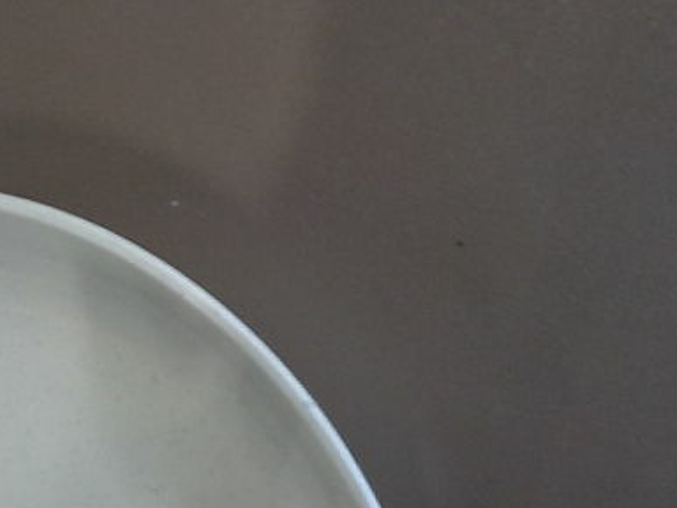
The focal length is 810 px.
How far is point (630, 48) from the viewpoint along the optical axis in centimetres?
15.7

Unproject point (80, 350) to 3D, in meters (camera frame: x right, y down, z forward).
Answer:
(-0.055, 0.021, 0.171)

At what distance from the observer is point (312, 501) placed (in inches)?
6.55

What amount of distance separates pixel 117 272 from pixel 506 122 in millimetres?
84

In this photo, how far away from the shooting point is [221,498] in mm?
170

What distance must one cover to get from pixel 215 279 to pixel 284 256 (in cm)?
1.6

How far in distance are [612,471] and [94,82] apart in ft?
0.429

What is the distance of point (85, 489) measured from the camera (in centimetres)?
17.4

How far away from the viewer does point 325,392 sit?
169 millimetres

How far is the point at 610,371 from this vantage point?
0.162 meters

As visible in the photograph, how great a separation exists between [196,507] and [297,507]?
0.022m

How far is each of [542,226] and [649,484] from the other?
53mm

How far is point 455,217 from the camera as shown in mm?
163

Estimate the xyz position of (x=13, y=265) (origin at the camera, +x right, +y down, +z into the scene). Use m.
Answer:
(-0.069, 0.003, 0.169)

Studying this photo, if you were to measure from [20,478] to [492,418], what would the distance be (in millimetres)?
101

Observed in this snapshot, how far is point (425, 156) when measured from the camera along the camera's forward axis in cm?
16.3

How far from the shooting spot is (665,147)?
0.517 feet

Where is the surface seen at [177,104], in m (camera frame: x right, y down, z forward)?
(-0.034, -0.031, 0.168)
